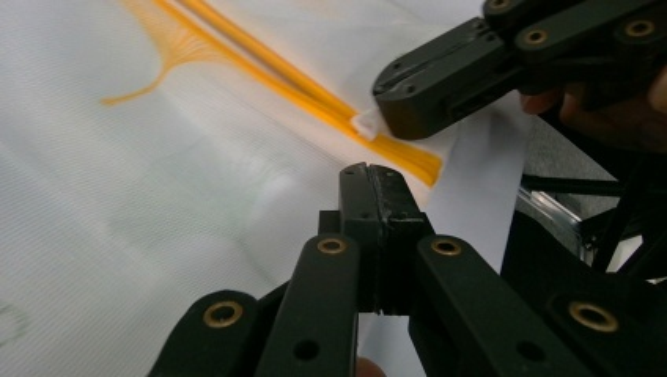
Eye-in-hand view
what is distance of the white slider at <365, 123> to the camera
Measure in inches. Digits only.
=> 5.1
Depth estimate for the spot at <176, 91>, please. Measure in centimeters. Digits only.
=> 10.8
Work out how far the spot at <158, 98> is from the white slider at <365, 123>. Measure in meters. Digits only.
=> 0.070
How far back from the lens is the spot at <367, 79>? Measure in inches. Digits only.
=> 5.7
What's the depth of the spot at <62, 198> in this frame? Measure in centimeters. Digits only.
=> 8.3
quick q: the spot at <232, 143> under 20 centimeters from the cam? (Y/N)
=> Y
